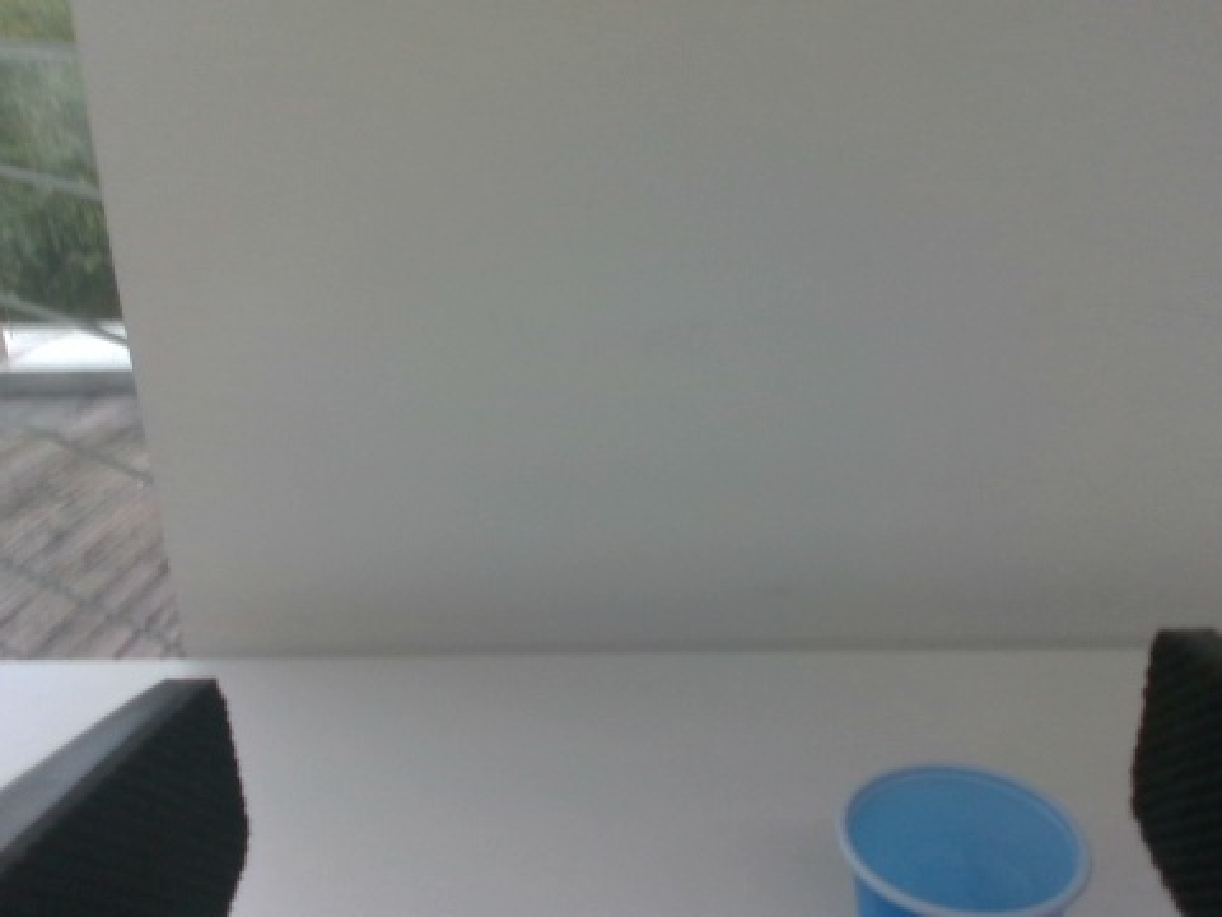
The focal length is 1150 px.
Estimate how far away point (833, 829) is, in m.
0.467
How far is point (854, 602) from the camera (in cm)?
64.8
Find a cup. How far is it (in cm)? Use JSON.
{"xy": [963, 844], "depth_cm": 38.3}
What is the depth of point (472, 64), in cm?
55.3
